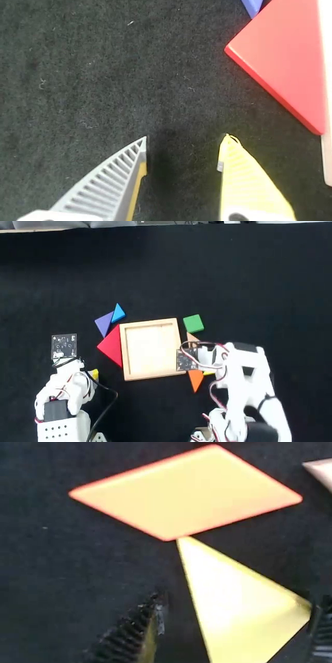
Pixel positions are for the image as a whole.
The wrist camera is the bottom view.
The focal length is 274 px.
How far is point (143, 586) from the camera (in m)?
0.12
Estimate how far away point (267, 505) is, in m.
0.10
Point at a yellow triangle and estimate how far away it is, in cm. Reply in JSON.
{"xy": [242, 620], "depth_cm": 12.7}
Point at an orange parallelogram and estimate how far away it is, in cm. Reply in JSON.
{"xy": [184, 492], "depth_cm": 9.5}
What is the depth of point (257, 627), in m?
0.13
